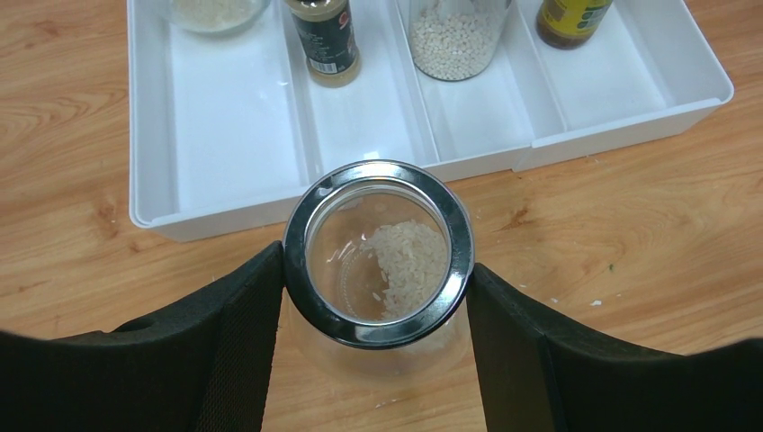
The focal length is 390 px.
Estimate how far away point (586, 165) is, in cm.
27.1
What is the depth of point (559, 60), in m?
0.292
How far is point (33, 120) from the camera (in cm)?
29.0
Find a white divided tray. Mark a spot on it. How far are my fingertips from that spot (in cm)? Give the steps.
Where the fingertips would meet: pixel (386, 268), depth ~ 14.9 cm
White divided tray: pixel (225, 135), depth ~ 28.0 cm
Forward = object depth - fingertip depth = 28.0 - 14.9 = 13.1 cm
Right of the fingertips ~ -11.7 cm
Down from the fingertips ~ -8.0 cm
Total distance = sqrt(forward**2 + right**2 + down**2) = sqrt(13.1**2 + (-11.7)**2 + (-8.0)**2) = 19.3 cm
